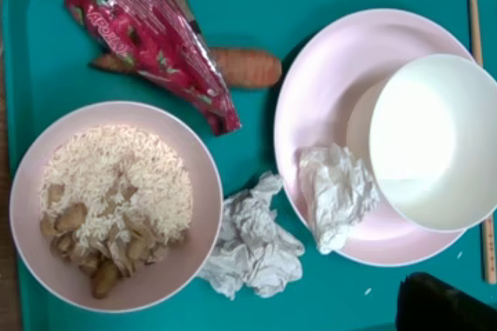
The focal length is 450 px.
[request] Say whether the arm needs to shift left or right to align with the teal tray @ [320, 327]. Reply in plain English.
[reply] Right, judging by the image.
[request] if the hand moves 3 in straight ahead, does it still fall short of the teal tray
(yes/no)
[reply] yes
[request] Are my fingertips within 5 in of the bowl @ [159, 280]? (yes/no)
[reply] no
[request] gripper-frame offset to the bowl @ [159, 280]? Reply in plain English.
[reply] The fingertips will meet the bowl @ [159, 280] after a gripper-frame move of 0.6 in to the left, 5.0 in down and 5.2 in forward.
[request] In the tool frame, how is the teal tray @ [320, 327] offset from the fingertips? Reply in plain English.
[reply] Move the gripper 3.9 in to the right, 7.9 in down and 6.3 in forward.
